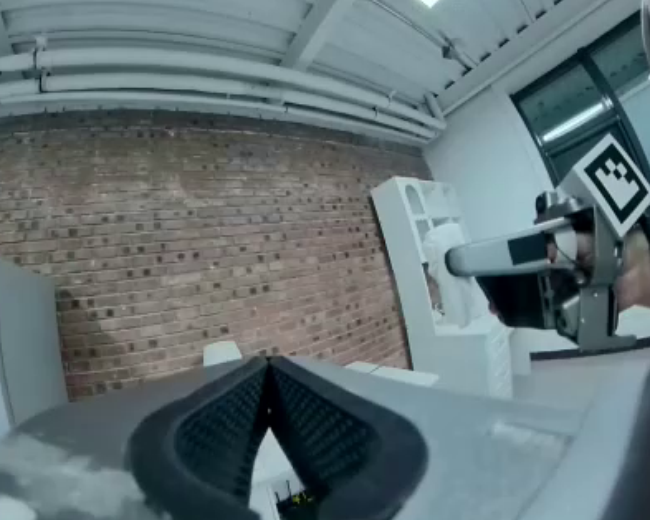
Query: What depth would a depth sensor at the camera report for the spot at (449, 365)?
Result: About 1.59 metres.
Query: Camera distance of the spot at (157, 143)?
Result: Around 1.08 metres.
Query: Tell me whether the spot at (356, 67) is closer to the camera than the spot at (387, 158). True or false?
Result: True.
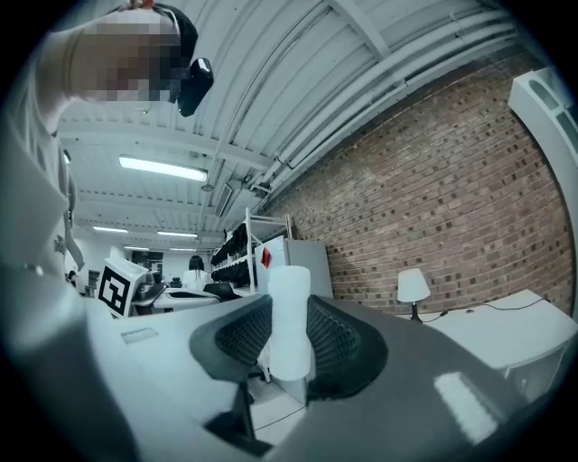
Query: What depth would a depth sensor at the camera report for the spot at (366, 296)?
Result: About 1.03 metres.
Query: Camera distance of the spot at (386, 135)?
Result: Around 0.90 metres.
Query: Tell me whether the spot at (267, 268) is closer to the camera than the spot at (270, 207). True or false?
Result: True.
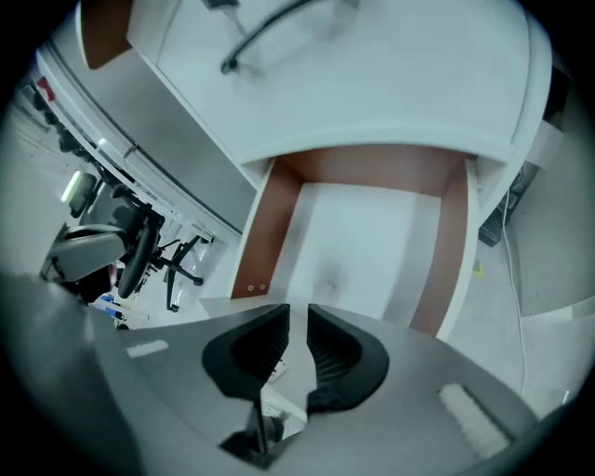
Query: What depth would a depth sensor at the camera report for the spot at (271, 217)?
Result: About 0.27 metres.
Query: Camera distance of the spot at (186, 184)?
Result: Around 0.41 metres.
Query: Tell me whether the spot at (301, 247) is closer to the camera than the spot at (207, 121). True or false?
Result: False.
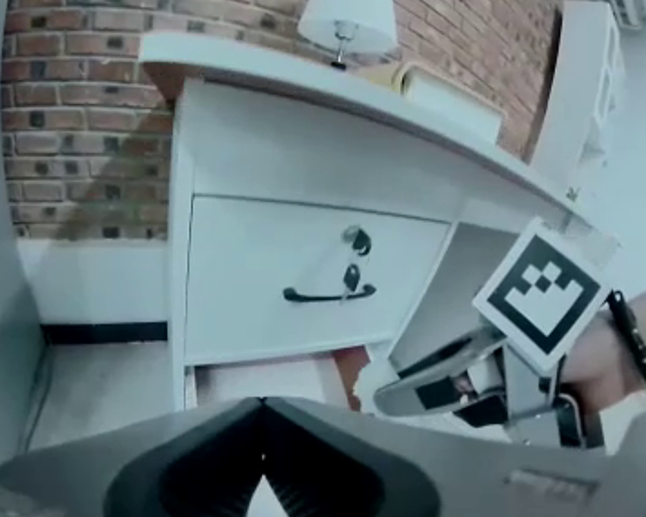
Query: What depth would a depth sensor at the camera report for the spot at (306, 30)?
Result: About 0.50 metres.
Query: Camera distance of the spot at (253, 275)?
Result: Around 0.24 metres.
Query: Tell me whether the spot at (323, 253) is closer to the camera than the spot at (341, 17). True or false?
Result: True.
